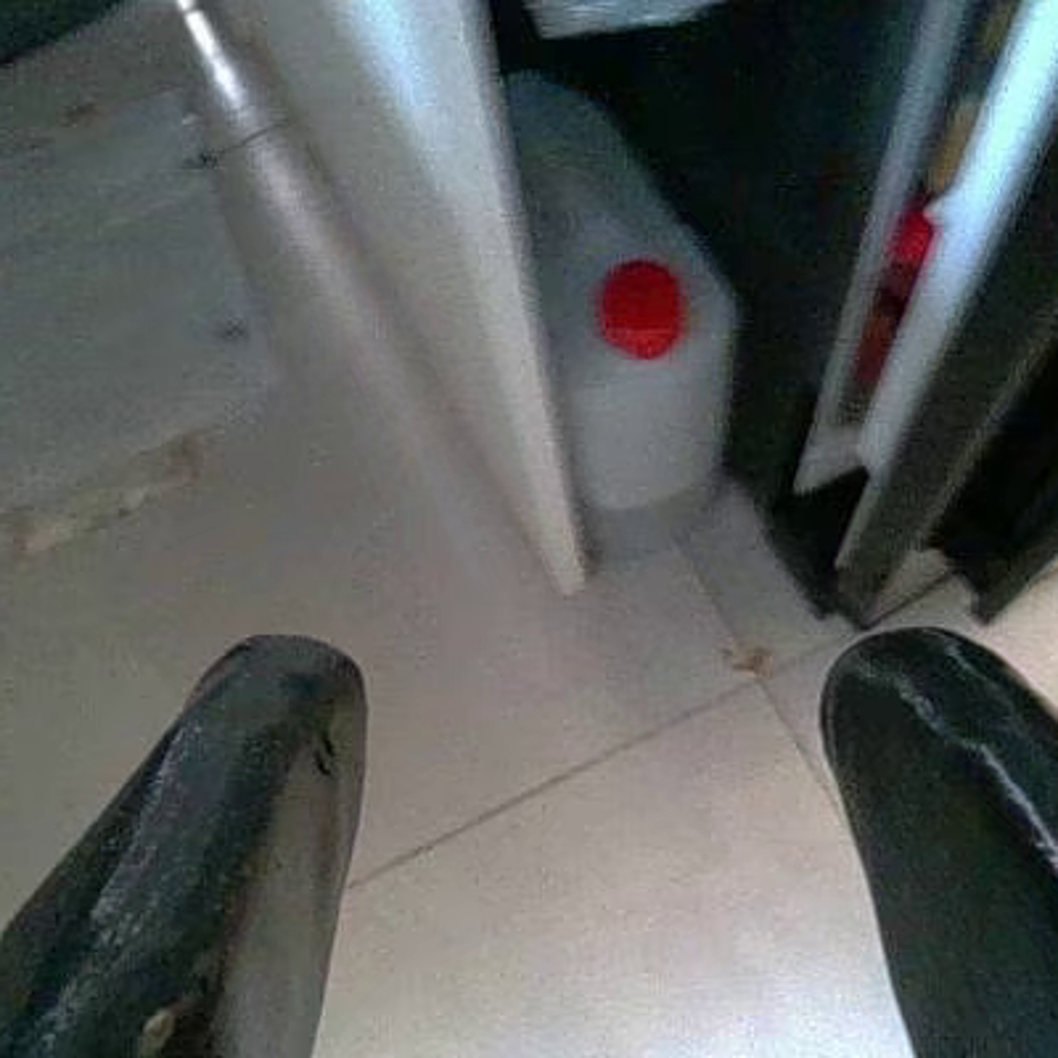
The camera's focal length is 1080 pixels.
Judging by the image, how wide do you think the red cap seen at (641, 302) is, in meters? Probably around 0.041 m.
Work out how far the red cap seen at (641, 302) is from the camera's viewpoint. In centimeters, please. Close to 48.3 cm.
